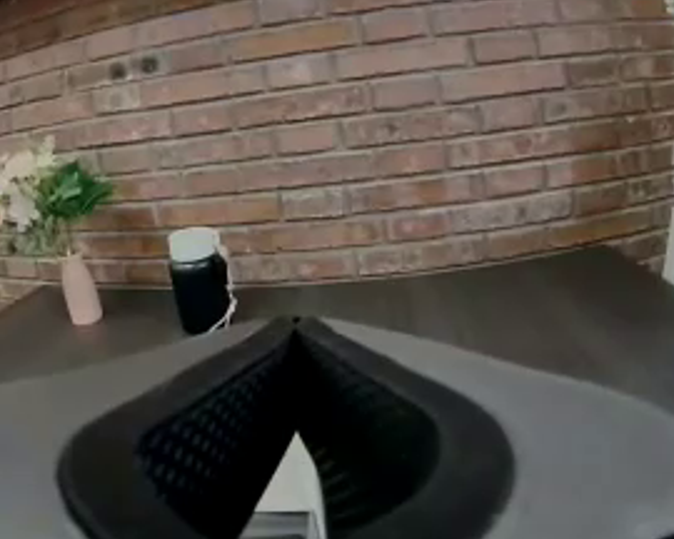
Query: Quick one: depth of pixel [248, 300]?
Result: 676 mm.
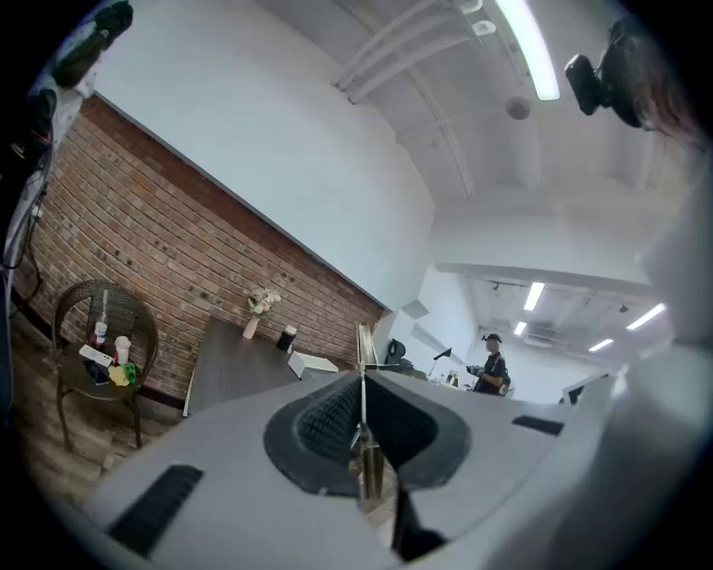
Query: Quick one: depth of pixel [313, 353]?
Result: 1277 mm.
